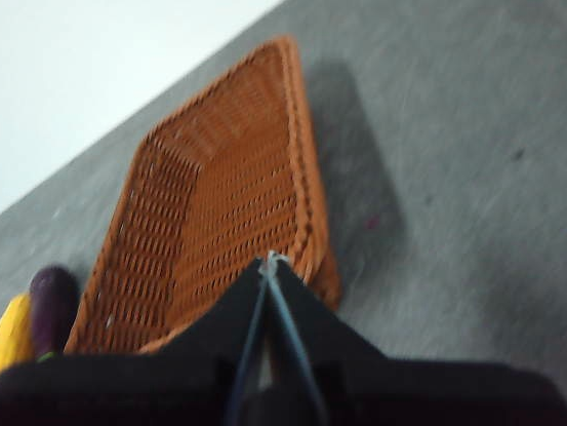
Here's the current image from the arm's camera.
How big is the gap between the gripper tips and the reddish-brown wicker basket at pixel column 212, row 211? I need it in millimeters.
275 mm in a straight line.
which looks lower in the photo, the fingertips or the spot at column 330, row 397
The spot at column 330, row 397 is lower in the photo.
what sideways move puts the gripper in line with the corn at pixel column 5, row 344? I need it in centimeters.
It's 25.2 cm left.
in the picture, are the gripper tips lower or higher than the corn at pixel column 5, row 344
The gripper tips are higher in the picture.
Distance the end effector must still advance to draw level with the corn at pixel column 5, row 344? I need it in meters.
Something like 0.247 m.
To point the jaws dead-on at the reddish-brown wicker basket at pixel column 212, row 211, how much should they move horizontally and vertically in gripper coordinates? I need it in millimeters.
Go 51 mm left and 97 mm down.
